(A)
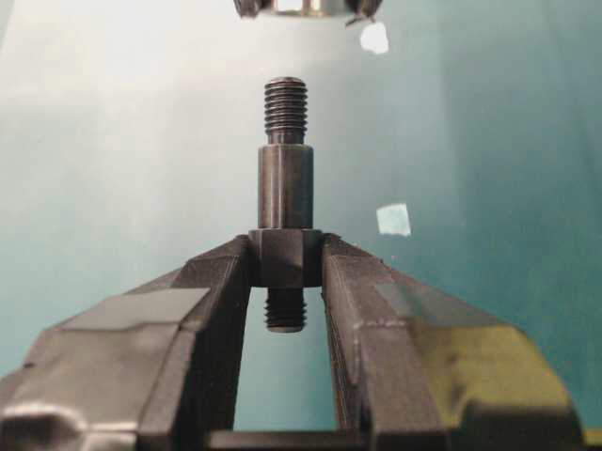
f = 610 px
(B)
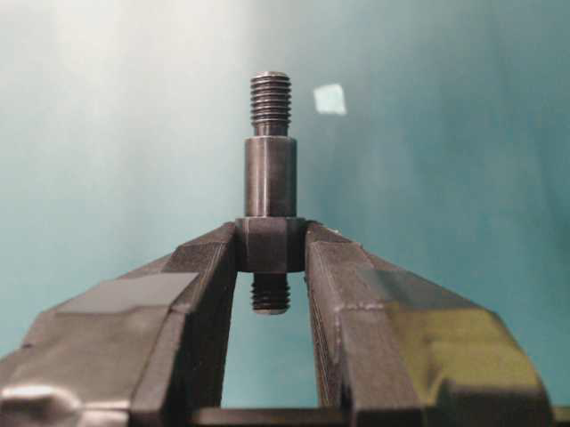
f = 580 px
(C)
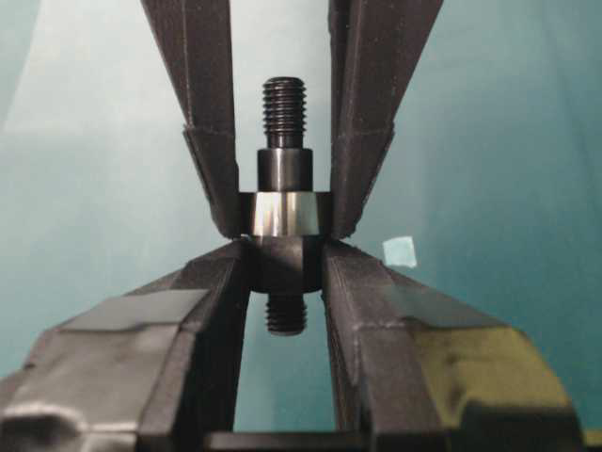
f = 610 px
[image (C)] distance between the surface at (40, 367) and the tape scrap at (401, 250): 17.9 centimetres
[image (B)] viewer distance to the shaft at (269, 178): 15.7 centimetres
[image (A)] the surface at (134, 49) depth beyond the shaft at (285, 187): 12.4 centimetres
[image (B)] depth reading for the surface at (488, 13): 24.3 centimetres
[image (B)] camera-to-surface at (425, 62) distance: 24.1 centimetres
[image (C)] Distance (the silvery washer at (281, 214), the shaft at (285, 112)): 2.6 centimetres
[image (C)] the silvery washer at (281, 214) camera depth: 14.9 centimetres
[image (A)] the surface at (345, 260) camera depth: 12.9 centimetres
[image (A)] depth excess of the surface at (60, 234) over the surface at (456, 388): 18.1 centimetres
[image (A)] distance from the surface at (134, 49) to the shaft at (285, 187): 16.1 centimetres
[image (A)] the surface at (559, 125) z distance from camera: 23.5 centimetres
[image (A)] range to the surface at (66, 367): 7.2 centimetres
